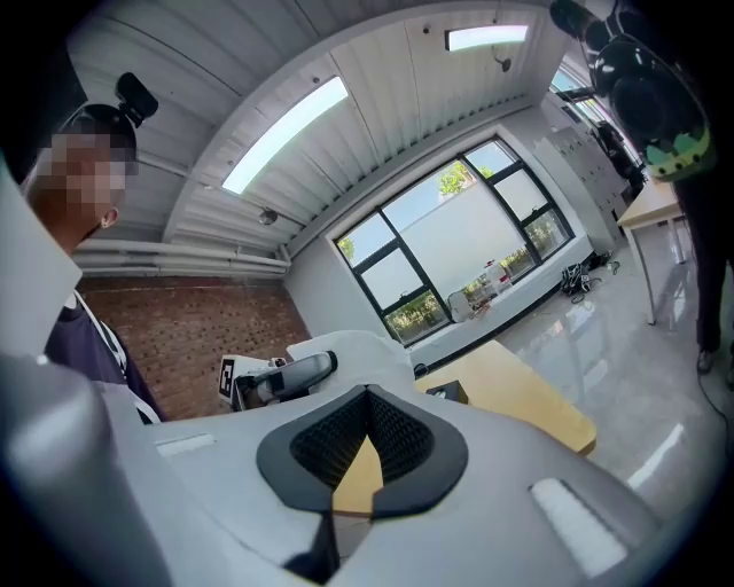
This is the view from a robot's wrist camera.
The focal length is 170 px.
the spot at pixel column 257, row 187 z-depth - 1.44 m
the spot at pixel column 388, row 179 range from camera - 2.20 m
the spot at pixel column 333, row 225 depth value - 2.49 m
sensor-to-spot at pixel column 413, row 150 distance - 1.98 m
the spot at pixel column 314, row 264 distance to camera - 2.66 m
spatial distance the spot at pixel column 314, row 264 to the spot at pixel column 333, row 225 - 0.67 m
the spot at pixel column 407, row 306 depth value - 2.55 m
